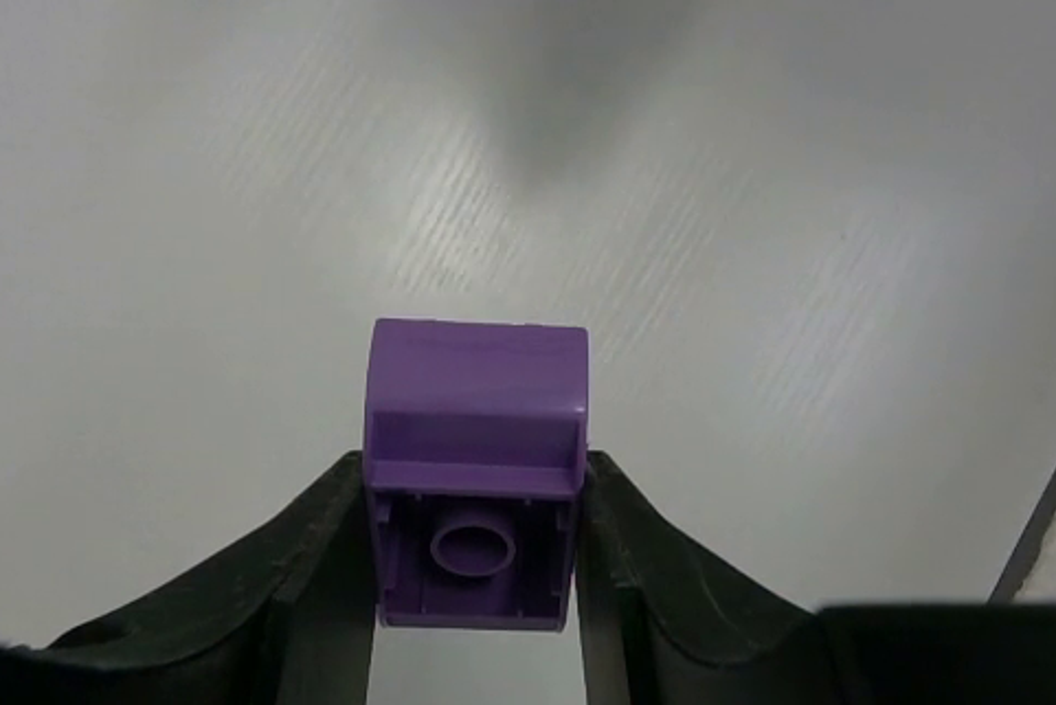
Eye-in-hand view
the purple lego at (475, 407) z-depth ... 121 millimeters
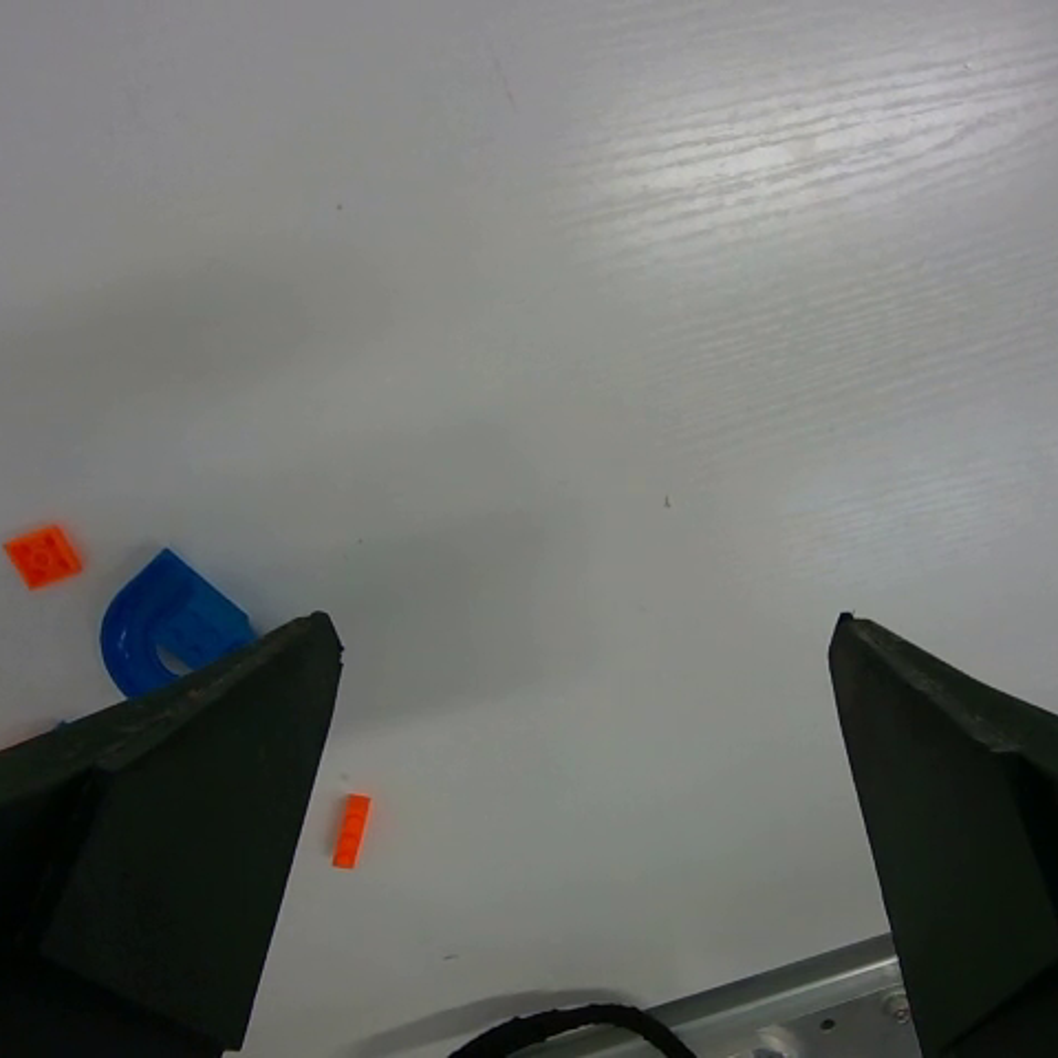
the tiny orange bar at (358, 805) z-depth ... 299 millimeters
